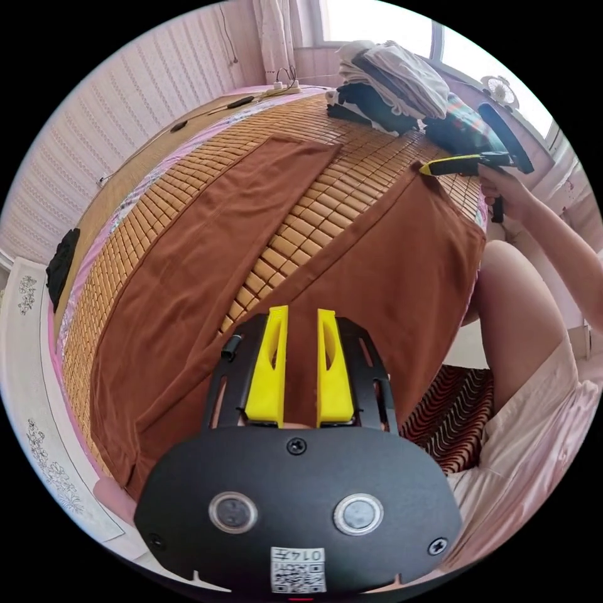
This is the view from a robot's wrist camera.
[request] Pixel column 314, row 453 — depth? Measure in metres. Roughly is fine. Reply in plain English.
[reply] That's 0.04 m.
